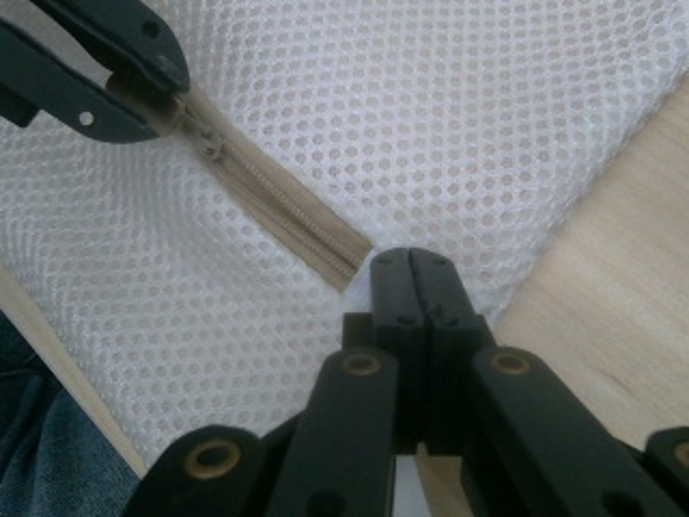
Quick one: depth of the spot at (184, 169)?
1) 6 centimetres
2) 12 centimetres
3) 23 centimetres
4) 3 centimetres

2

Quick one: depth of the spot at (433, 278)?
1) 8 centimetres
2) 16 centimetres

1

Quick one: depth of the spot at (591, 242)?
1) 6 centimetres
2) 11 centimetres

2

